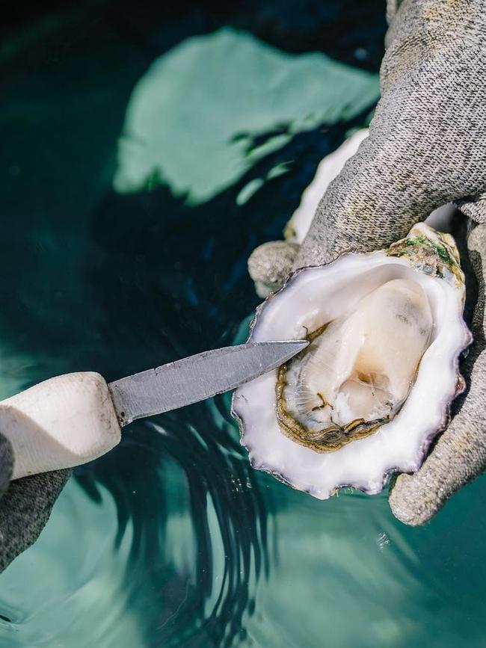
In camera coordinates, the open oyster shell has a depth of 0.372 m.
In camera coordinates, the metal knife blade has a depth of 0.327 m.
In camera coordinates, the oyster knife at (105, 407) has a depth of 0.316 m.
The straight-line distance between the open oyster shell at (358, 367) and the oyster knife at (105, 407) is 0.107 m.
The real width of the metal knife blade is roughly 0.015 m.
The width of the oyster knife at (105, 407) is 0.023 m.
